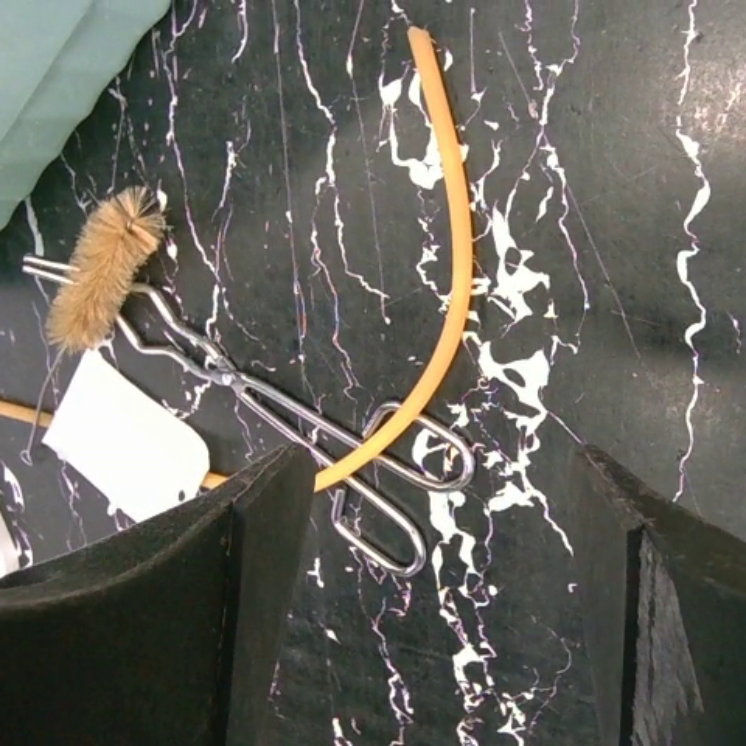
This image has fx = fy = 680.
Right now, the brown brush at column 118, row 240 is 211 mm from the gripper tips.
